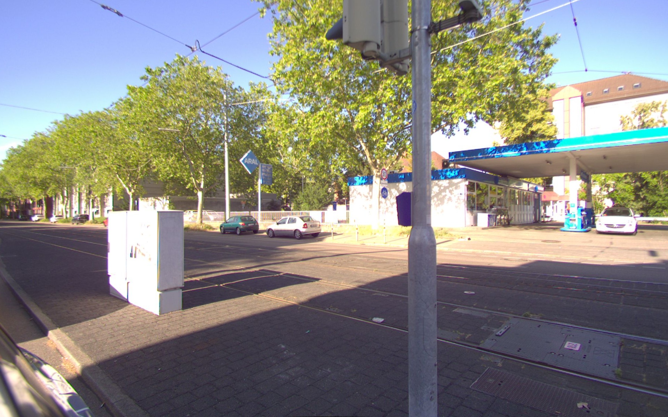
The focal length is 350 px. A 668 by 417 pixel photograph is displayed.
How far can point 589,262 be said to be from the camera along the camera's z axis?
33.4 ft

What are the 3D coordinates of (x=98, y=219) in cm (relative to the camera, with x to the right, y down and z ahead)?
(-4139, 210, 6246)

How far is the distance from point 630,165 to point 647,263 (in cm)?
2068

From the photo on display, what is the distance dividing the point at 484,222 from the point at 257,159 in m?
20.1

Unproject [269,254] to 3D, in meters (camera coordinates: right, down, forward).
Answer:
(-1.94, 1.52, 11.43)

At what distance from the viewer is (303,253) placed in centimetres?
1182

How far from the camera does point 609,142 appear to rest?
17.7 metres

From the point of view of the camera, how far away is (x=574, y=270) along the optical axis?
26.7 feet

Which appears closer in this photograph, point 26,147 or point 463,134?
point 463,134

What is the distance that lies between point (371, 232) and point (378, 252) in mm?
8751

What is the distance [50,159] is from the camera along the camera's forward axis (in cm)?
5898

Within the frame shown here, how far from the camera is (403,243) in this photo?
1732 cm

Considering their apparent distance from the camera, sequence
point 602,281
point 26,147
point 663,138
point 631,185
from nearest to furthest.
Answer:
point 602,281
point 663,138
point 631,185
point 26,147

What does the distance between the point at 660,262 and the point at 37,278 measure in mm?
16272

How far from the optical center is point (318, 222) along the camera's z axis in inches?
856

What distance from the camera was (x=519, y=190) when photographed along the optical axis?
3359 centimetres

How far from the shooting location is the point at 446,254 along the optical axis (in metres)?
12.5

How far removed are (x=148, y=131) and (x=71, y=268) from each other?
2106 centimetres

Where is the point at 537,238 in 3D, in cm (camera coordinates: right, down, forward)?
(1025, 149, 1708)

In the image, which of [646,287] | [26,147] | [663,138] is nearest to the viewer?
[646,287]

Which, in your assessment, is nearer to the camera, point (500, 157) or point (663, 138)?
point (663, 138)

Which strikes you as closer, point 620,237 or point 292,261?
point 292,261

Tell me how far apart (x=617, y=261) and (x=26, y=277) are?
52.5 feet
